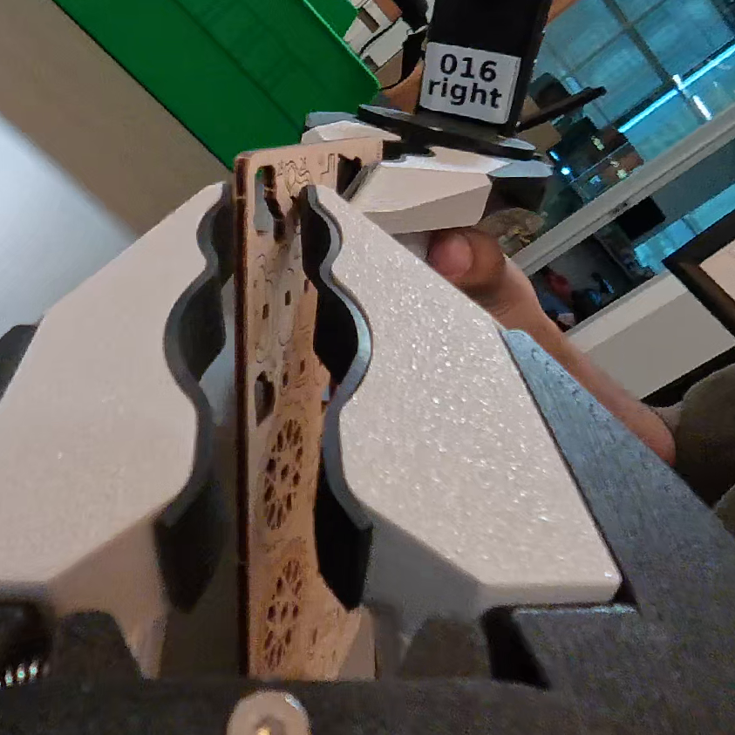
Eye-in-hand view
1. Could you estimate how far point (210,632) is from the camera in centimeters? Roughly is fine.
21
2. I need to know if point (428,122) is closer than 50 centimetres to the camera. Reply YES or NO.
YES
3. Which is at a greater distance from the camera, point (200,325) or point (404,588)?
point (200,325)
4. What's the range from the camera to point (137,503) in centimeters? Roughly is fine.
7
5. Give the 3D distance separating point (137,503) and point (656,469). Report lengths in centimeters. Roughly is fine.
5
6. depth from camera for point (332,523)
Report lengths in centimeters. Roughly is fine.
8
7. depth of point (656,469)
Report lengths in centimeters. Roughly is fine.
8
